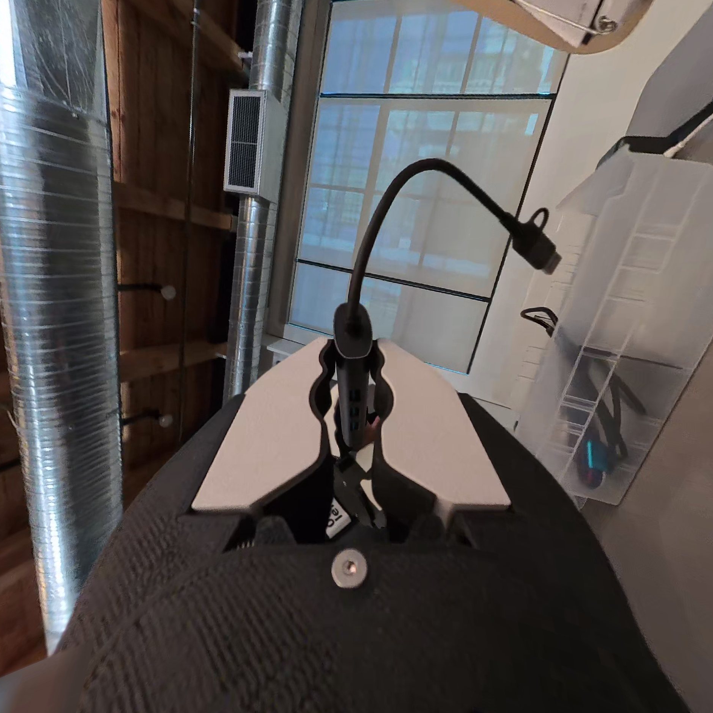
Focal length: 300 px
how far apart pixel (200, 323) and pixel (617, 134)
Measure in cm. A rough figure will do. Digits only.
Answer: 382
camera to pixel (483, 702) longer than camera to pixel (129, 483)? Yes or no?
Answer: no
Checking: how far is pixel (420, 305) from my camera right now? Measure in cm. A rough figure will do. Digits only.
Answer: 297
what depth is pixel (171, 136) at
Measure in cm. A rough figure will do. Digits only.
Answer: 242
